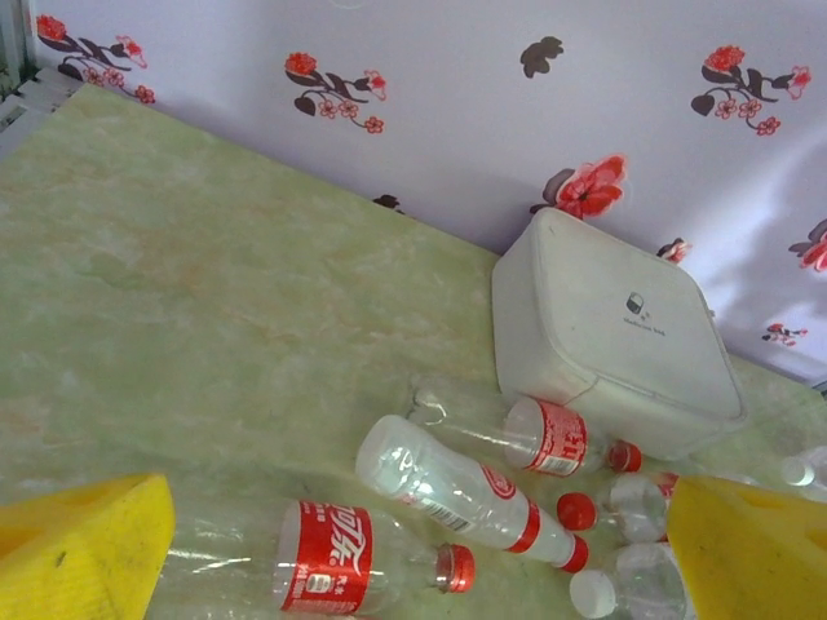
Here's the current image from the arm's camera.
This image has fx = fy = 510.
The gripper is, relative to the red-and-white label near x=549, y=437 in this image, on the left.
For the white square lidded box near x=607, y=342 versus the red-and-white label near x=549, y=437 in the camera frame, the vertical direction is up.
To line up with the white square lidded box near x=607, y=342, the gripper should sidestep right.
